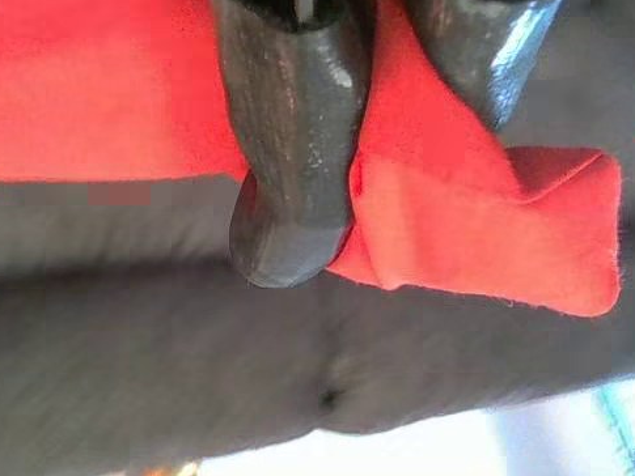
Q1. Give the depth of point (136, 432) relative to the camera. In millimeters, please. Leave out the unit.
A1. 491

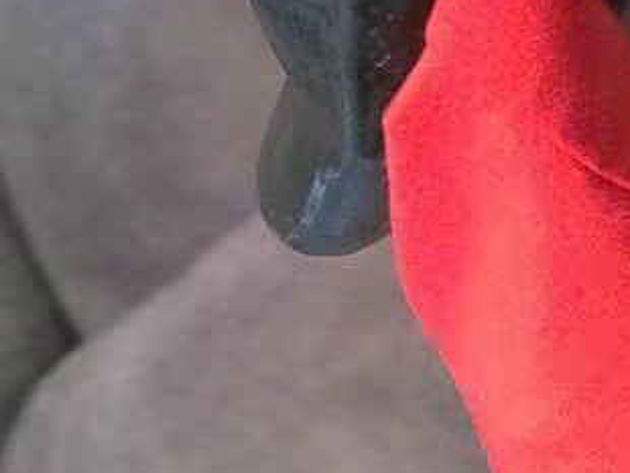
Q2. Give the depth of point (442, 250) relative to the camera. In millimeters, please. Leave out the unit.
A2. 63

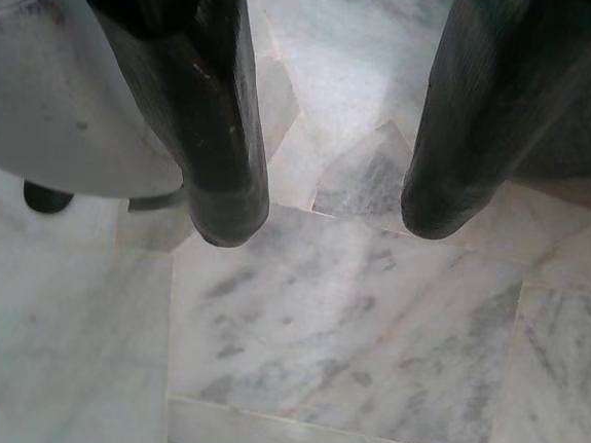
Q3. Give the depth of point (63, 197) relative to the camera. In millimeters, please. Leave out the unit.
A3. 586

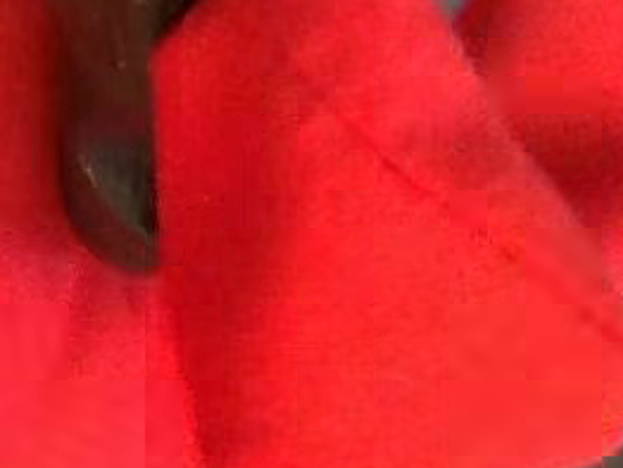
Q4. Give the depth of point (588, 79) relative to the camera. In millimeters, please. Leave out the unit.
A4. 98

